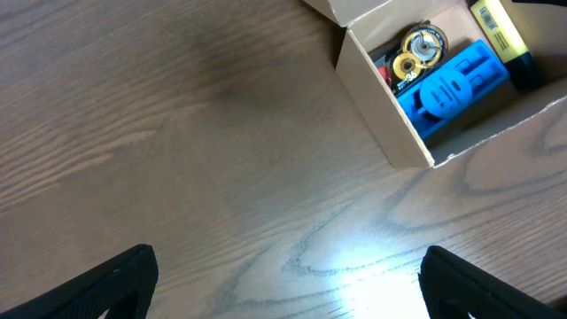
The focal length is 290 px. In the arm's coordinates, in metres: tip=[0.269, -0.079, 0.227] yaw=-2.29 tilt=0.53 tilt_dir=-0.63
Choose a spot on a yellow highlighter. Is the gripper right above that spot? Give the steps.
Yellow highlighter: at (491, 14)
Going straight down, the gripper lands at: (294, 205)
Error right in the picture ≈ 0.212 m
Error up in the picture ≈ 0.209 m
Picture right, in the arm's axes = (cos(yaw), sin(yaw)) = (cos(-2.29), sin(-2.29)) = (-0.659, -0.752)
Picture up, in the arm's axes = (-sin(yaw), cos(yaw)) = (0.752, -0.659)
Move = error right × picture right + error up × picture up = 0.212 × (-0.659, -0.752) + 0.209 × (0.752, -0.659) = (0.017, -0.297) m
New position = tip + move = (0.269, -0.079) + (0.017, -0.297) = (0.286, -0.376) m
Length of the move = √(0.017² + (-0.297)²) = 0.297 m
Lined up (within 0.02 m)? 0.297 ≥ 0.02, so no
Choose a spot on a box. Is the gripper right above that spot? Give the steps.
Box: at (375, 19)
Going straight down, the gripper lands at: (294, 205)
Error right in the picture ≈ 0.071 m
Error up in the picture ≈ 0.170 m
Picture right, in the arm's axes = (cos(yaw), sin(yaw)) = (cos(-2.29), sin(-2.29)) = (-0.659, -0.752)
Picture up, in the arm's axes = (-sin(yaw), cos(yaw)) = (0.752, -0.659)
Move = error right × picture right + error up × picture up = 0.071 × (-0.659, -0.752) + 0.170 × (0.752, -0.659) = (0.081, -0.165) m
New position = tip + move = (0.269, -0.079) + (0.081, -0.165) = (0.350, -0.244) m
Length of the move = √(0.081² + (-0.165)²) = 0.184 m
Lined up (within 0.02 m)? 0.184 ≥ 0.02, so no
